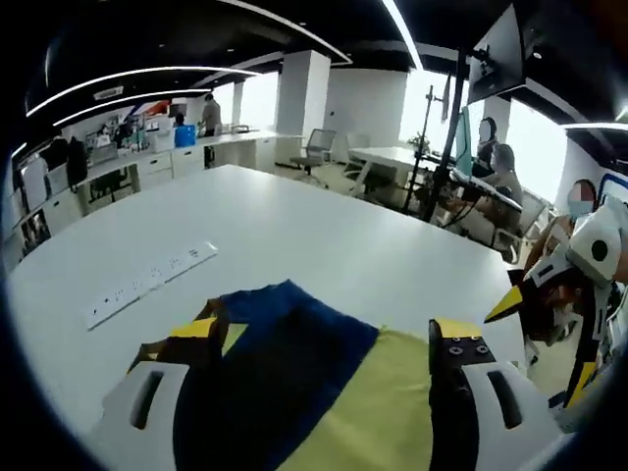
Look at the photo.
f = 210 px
From the camera, how far is the yellow cloth at pixel <383, 397>?
[1] 25.9 cm
[2] 15.9 cm
Answer: [2] 15.9 cm
From the camera, how far is the navy garment at pixel <287, 363>?
[1] 39.8 cm
[2] 18.7 cm
Answer: [2] 18.7 cm
From the camera, how far is pixel <222, 233>?
[1] 167.3 cm
[2] 39.8 cm
[3] 343.0 cm
[4] 81.6 cm
Answer: [2] 39.8 cm
From the camera, how far is the white power strip at pixel <147, 285>?
[1] 52.2 cm
[2] 23.8 cm
Answer: [2] 23.8 cm
